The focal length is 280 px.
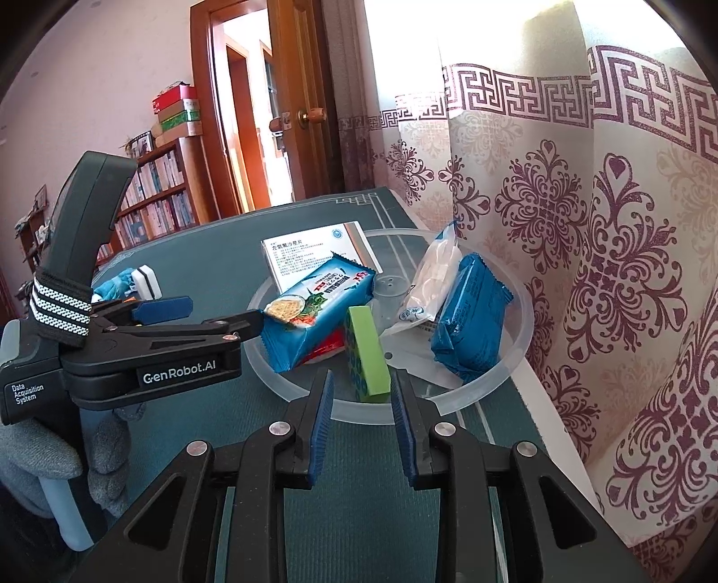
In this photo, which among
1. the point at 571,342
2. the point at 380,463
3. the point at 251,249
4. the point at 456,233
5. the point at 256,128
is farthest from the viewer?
the point at 256,128

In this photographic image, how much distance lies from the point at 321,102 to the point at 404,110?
0.663 meters

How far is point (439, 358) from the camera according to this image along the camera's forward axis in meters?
0.156

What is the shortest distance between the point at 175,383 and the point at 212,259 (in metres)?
0.359

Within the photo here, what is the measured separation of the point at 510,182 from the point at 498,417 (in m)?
0.230

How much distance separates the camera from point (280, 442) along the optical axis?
0.231 ft

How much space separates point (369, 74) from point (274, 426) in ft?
3.090

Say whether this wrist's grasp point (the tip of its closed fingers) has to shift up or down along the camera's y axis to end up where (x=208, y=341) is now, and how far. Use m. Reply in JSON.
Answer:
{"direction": "up", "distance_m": 0.020}

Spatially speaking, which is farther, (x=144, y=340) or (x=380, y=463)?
(x=380, y=463)

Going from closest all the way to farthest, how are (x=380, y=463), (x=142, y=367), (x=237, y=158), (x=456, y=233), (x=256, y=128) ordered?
(x=142, y=367) < (x=380, y=463) < (x=456, y=233) < (x=237, y=158) < (x=256, y=128)

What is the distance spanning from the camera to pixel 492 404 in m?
0.156

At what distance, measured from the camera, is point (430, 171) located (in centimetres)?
40.4

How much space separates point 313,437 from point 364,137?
104.0 centimetres

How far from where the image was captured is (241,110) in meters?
1.923

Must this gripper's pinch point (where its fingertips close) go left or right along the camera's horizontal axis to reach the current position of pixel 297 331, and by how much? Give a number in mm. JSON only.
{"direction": "left", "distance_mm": 40}

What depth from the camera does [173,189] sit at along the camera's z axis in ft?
3.904

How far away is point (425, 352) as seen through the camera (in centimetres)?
18.1

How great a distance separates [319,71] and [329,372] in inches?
44.60

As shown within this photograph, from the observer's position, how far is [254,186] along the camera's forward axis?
2.250 meters

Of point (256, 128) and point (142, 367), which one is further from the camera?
point (256, 128)

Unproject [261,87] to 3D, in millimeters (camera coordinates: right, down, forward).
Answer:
(-1067, -2348, 2165)

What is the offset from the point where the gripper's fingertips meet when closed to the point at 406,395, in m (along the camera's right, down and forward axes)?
(0.016, -0.002, -0.031)

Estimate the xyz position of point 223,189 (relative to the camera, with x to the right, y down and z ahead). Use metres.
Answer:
(-0.813, -0.678, 1.400)

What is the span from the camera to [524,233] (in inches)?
10.47

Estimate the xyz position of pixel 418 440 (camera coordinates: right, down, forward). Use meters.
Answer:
(0.018, 0.041, 0.075)

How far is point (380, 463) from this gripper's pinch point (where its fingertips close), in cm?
5.5

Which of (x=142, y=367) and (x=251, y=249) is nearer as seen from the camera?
(x=142, y=367)
